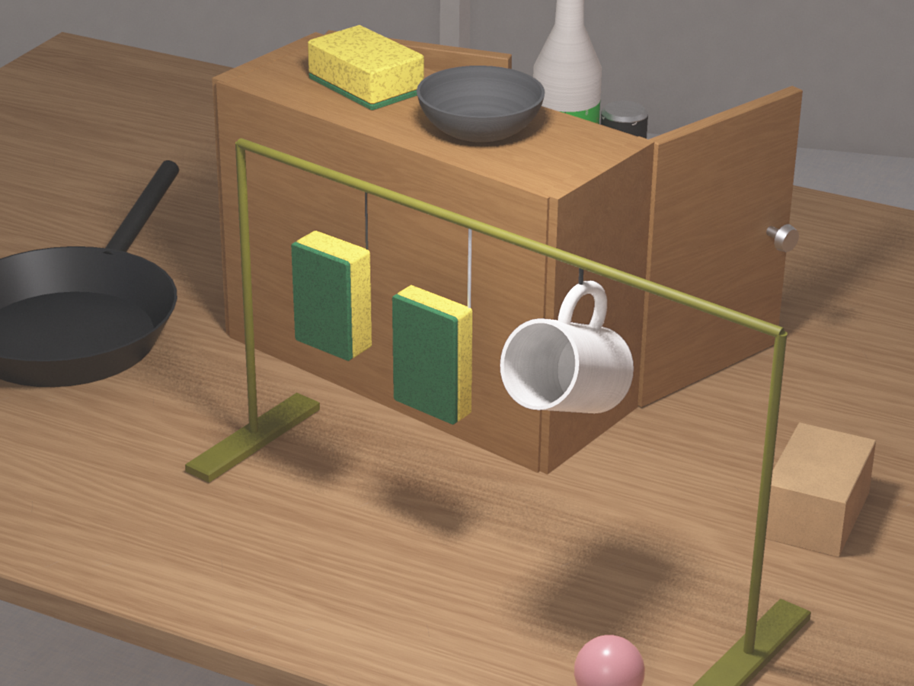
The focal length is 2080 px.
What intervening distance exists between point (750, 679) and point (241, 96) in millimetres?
746

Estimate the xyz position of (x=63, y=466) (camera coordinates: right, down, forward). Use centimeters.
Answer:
(-37.0, 11.6, 195.7)

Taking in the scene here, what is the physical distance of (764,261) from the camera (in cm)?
208.7

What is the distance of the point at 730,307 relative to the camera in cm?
208.1

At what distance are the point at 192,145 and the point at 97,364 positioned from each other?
0.571 metres

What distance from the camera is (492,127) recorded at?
1866 mm

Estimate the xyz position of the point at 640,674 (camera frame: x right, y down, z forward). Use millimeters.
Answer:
(145, 263, 1647)

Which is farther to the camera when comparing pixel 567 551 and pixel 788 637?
pixel 567 551

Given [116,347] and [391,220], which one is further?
[116,347]

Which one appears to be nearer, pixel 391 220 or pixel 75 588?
pixel 75 588

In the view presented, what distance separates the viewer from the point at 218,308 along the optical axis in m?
2.217

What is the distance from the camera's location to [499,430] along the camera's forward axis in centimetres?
196.4

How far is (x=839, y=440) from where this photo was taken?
1.899m

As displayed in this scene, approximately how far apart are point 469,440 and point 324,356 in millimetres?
186

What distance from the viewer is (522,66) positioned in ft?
14.308

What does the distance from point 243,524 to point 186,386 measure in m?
0.249

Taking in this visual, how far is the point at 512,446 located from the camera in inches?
77.24

